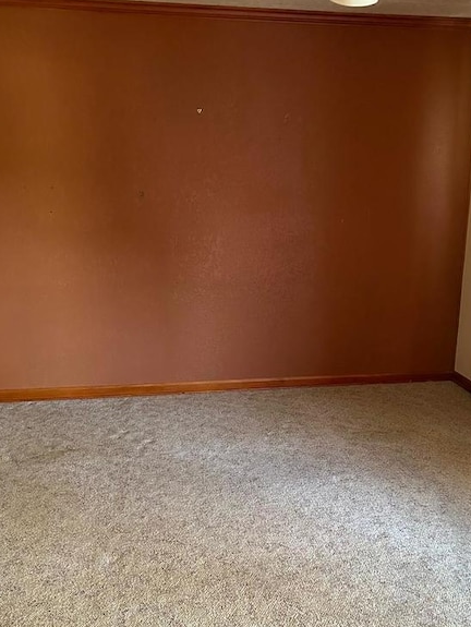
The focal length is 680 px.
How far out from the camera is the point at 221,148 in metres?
4.07

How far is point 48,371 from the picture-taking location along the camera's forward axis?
13.7ft

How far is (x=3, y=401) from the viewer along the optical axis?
4.14 meters

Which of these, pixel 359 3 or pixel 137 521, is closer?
pixel 359 3

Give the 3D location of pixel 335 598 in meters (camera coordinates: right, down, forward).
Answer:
(0.34, 0.97, 2.24)

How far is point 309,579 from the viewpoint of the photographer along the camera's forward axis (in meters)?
2.35

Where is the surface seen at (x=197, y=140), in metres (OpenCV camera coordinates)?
(-0.22, -1.00, 4.05)

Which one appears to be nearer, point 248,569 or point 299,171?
point 248,569

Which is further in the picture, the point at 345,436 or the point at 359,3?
the point at 345,436

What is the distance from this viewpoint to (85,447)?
347cm

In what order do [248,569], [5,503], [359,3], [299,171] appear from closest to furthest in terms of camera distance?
[359,3] < [248,569] < [5,503] < [299,171]

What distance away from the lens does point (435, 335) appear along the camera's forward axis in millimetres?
4454

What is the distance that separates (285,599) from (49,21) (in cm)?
319

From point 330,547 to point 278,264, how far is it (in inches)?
81.7

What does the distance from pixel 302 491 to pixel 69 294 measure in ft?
6.28

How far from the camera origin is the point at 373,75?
4109mm

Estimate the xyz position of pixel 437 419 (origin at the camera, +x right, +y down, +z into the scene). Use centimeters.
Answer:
(116, 61, 383)

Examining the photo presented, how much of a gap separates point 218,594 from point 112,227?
241cm

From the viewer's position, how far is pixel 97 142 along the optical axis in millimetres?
3977

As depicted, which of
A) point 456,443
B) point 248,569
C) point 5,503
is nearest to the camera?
point 248,569

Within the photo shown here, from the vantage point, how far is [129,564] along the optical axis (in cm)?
245

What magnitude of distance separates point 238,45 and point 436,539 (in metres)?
2.88

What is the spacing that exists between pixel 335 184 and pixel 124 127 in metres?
1.28
